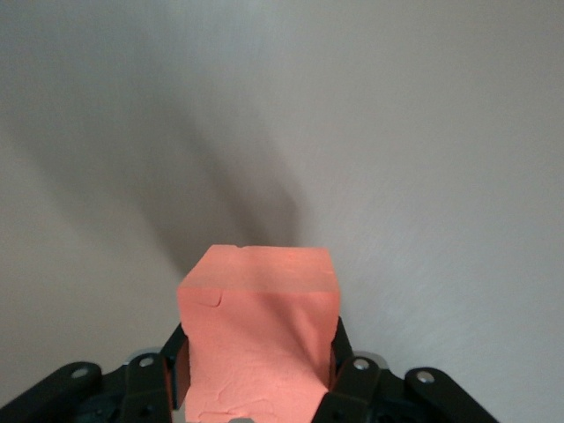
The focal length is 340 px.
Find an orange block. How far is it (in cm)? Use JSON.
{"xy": [259, 306], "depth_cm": 12.8}
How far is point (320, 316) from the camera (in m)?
0.13
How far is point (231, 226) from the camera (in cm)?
21.2
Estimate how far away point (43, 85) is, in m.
0.20
